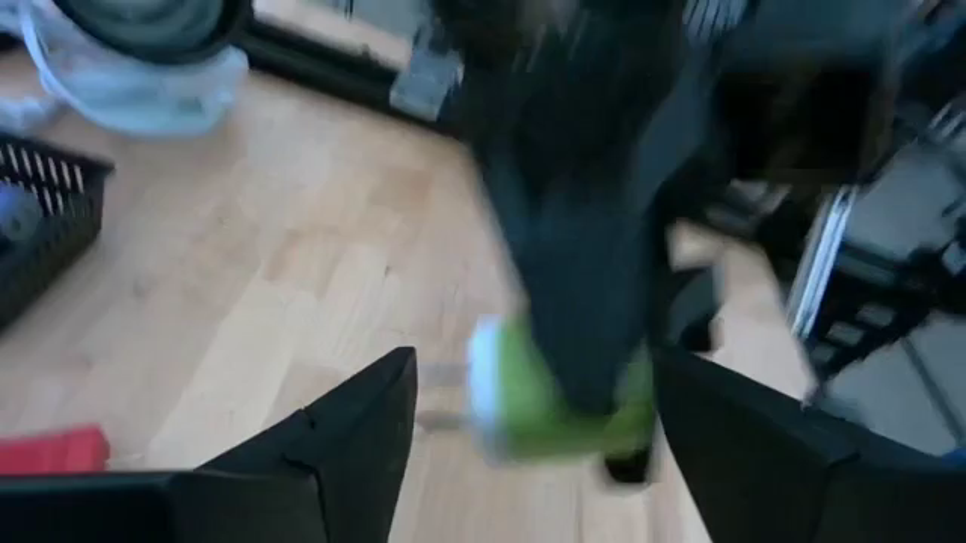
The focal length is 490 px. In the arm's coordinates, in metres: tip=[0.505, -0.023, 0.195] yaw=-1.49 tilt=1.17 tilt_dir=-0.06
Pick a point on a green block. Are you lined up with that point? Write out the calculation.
Green block: at (551, 400)
Where the gripper would land if it went straight down: (532, 362)
Offset right in the picture ≈ 0.003 m
Offset up in the picture ≈ -0.010 m
Picture right, in the arm's axes = (cos(yaw), sin(yaw)) = (cos(-1.49), sin(-1.49)) = (0.081, -0.997)
Picture up, in the arm's axes = (-sin(yaw), cos(yaw)) = (0.997, 0.081)
Move = offset right × picture right + offset up × picture up = 0.003 × (0.081, -0.997) + (-0.010) × (0.997, 0.081) = (-0.010, -0.004) m
Target = tip + move = (0.505, -0.023) + (-0.010, -0.004) = (0.495, -0.027) m
Length of the move = √((-0.010)² + (-0.004)²) = 0.011 m
Lined up (within 0.02 m)? 0.011 < 0.02, so yes
